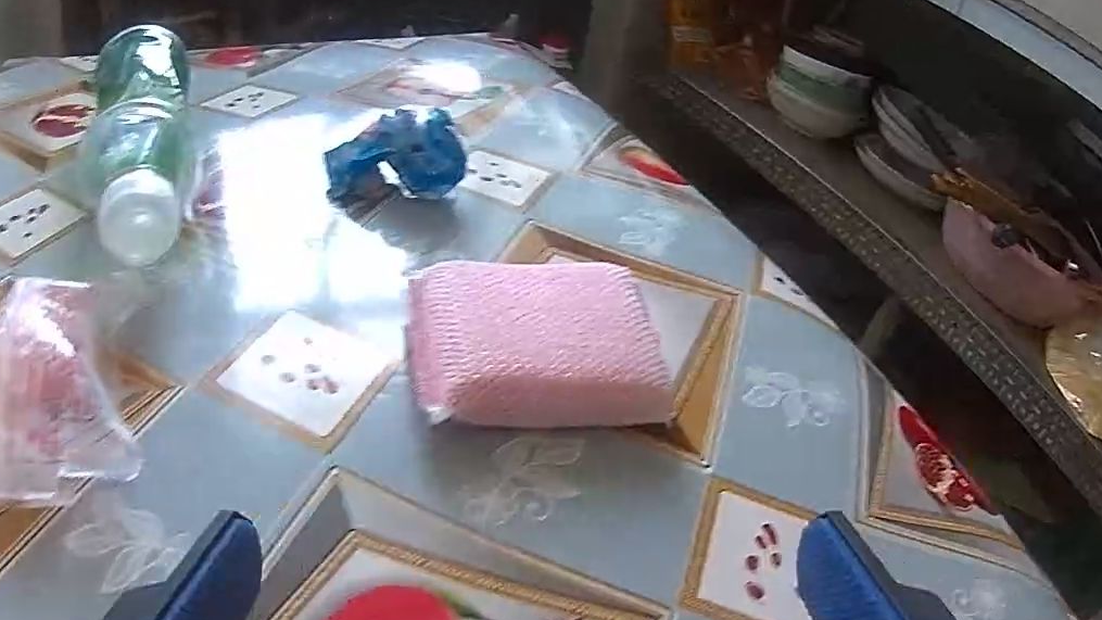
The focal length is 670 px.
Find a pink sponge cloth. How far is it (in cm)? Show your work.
Location: (506, 345)
Opposite edges: (408, 345), (659, 343)
Size in pixels = sqrt((659 - 408)**2 + (345 - 343)**2) = 251 px
Actual size ~ 10.7 cm
Distance from the camera = focal length * actual size / size in pixels = 670 * 10.7 / 251 = 28.6 cm
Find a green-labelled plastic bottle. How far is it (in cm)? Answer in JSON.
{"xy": [138, 159], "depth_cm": 27.6}
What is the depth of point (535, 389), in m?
0.26
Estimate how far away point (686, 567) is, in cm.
23.6
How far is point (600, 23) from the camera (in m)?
1.12
